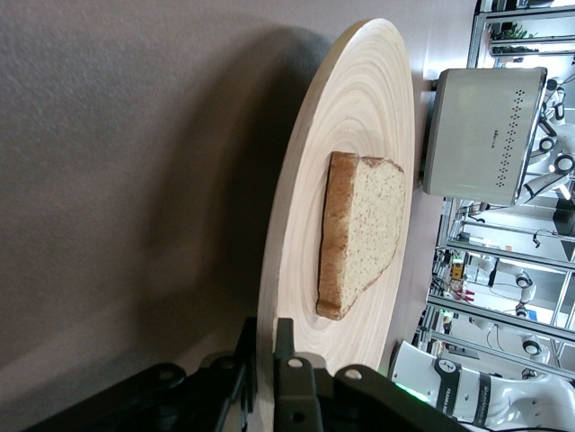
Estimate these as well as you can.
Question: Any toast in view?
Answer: Yes.

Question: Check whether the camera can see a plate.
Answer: Yes.

